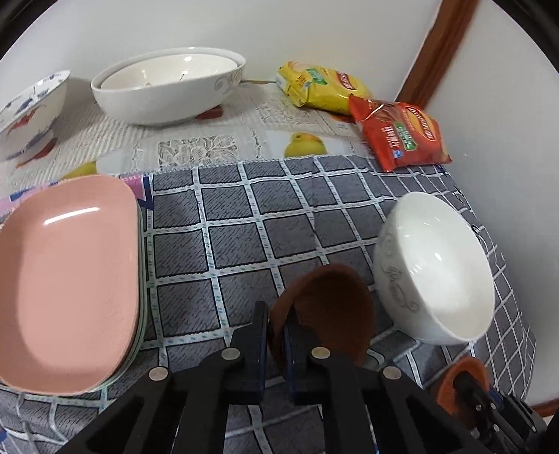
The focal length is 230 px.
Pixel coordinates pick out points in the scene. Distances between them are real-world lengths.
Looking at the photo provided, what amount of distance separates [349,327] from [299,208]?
10.7 centimetres

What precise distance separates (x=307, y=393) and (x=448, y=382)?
142 mm

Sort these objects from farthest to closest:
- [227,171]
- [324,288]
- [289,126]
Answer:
[289,126], [227,171], [324,288]

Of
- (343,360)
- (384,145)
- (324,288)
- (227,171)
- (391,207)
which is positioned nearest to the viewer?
(343,360)

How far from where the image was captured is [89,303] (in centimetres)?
10.1

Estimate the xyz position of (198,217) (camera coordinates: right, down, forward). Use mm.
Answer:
(-61, -8, 168)

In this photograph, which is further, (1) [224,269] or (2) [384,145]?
(2) [384,145]

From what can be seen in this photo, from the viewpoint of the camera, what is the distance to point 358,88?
1.103 feet

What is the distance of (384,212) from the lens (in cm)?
21.9

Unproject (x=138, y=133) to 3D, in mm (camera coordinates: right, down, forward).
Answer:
(-159, -112, 215)

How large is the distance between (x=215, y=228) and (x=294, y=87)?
261mm

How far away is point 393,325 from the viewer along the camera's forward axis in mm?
154

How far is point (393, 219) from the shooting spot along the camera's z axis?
0.451ft

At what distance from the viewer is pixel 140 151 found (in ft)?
0.622

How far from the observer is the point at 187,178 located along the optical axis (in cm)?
18.6

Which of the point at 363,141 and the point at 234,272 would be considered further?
the point at 363,141

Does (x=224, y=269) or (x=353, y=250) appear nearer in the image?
(x=224, y=269)

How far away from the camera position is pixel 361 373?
0.066m

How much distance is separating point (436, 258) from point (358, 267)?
78 millimetres

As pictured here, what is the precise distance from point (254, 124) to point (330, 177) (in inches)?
4.61

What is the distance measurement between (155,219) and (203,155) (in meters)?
0.081

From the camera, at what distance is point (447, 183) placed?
31.8 centimetres

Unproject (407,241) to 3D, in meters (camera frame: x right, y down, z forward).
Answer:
(0.102, 0.009, 0.166)
